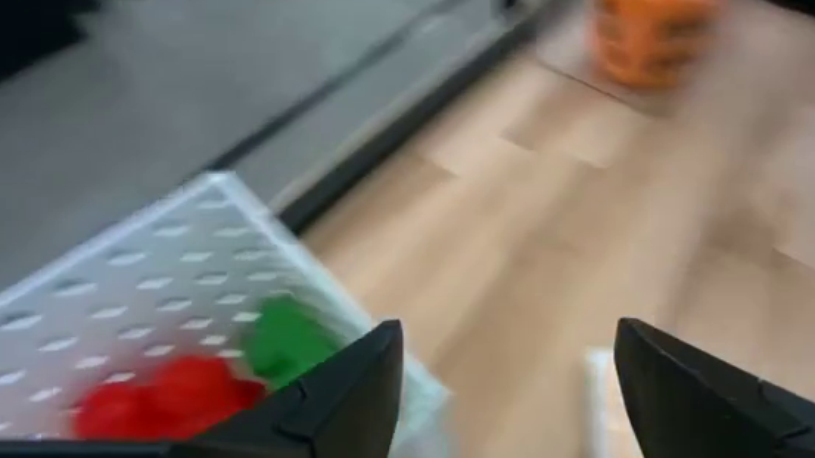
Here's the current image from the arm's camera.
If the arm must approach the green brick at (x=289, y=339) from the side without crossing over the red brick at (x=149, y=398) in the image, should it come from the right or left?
right
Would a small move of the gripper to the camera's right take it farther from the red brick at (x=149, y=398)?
yes
